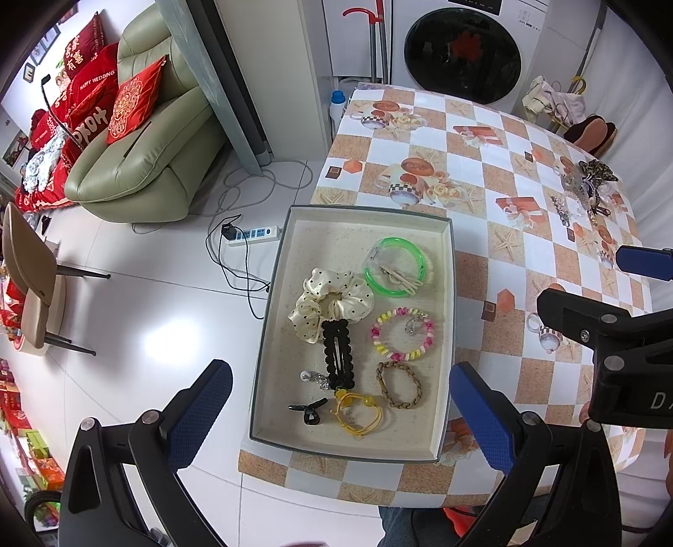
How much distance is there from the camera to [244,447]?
0.27m

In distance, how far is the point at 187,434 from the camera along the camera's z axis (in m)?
0.07

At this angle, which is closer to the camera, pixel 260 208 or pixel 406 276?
pixel 406 276

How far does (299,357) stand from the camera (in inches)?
11.69

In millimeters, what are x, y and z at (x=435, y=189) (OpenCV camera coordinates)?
(147, -151, 359)

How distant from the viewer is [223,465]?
0.75 m

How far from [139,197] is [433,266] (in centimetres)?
103.9

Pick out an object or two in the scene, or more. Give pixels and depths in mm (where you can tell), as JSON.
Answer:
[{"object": "cream dotted scrunchie", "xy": [330, 303], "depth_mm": 295}, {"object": "black hair clip", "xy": [337, 354], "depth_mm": 279}, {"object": "yellow hair tie", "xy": [358, 412]}, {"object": "shallow grey-rimmed tray", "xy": [452, 295], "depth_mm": 279}, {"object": "green sofa", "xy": [143, 160], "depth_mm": 562}, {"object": "green bangle", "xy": [398, 267]}]

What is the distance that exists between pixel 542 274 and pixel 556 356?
0.12 meters

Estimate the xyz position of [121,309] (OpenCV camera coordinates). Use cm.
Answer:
(-111.7, 11.2, 97.7)

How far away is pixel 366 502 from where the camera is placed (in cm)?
23.5

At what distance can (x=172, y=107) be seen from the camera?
61.3cm

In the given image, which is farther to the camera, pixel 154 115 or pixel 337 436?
pixel 154 115

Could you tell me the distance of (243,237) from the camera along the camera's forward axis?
990mm

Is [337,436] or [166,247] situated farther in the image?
[166,247]

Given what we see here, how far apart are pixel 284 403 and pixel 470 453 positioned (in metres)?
0.24

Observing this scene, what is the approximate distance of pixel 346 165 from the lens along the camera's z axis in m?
0.38

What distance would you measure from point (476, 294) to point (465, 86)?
100.4cm
